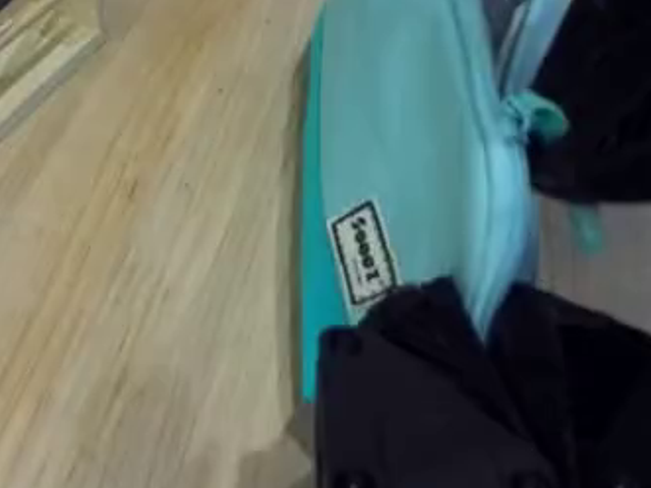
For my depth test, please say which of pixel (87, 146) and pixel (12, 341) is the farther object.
pixel (87, 146)

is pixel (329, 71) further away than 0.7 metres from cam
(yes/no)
No.

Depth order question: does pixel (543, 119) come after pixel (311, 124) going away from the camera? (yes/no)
No.

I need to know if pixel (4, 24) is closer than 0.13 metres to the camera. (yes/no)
No.

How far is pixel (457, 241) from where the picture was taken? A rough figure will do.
Somewhere near 0.20 metres.

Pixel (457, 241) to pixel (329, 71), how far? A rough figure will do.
Just about 0.11 metres.

